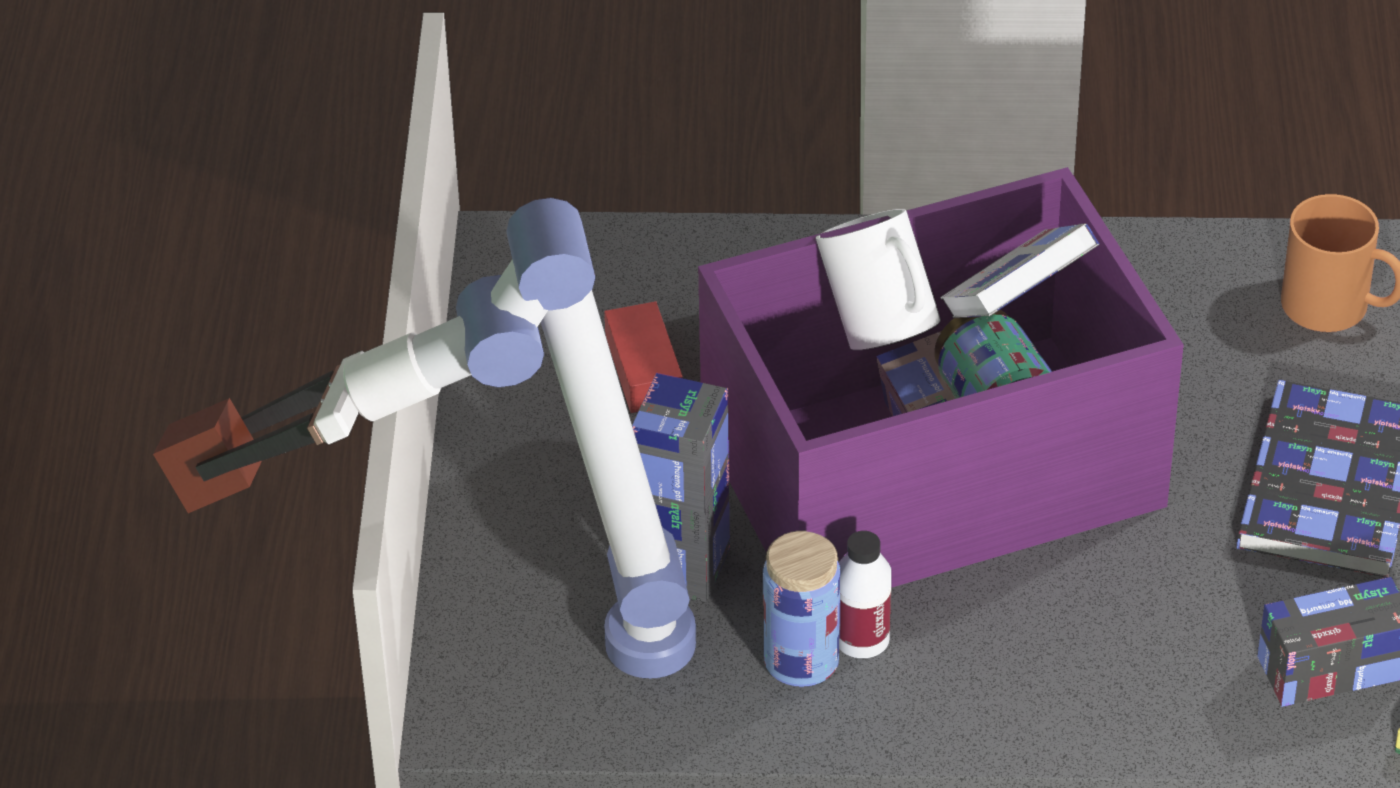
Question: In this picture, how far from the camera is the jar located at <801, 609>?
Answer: It's about 11.8 ft away.

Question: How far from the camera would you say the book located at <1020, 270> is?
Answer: Close to 11.9 ft.

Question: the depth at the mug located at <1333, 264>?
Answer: Depth: 12.8 ft.

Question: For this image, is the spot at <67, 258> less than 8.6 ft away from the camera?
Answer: no

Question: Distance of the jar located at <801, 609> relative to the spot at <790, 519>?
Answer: approx 0.4 ft

